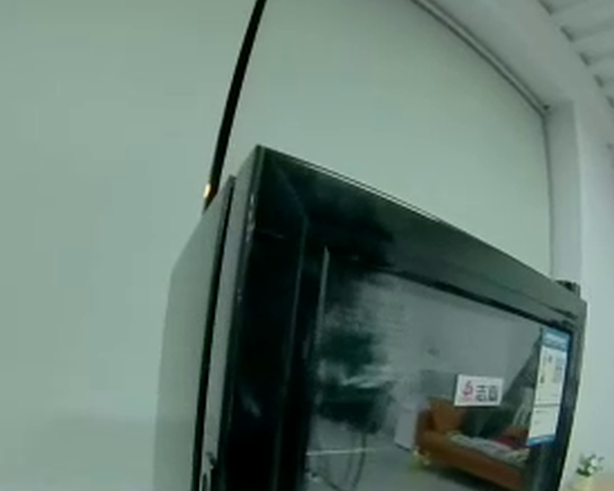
(1) Is the separation between the point at (225,133) and the camera under 70 in?
Solution: Yes.
(2) distance from camera to the point at (294,245)?
Solution: 6 in.
(3) please estimate depth for the point at (491,211)
Solution: 57 in.
(4) Is it the point at (395,321) or the point at (361,442) that's closer to the camera?
Solution: The point at (361,442).
(5) Please determine whether the point at (339,368) is closer to the camera than the point at (467,61).
Solution: Yes.
(6) Any idea how far the point at (361,442) is from the point at (225,133)?
Solution: 37 in.
(7) If you stretched a string from the point at (294,245) straight to the point at (395,321), how long would it be?
Solution: 3 in.
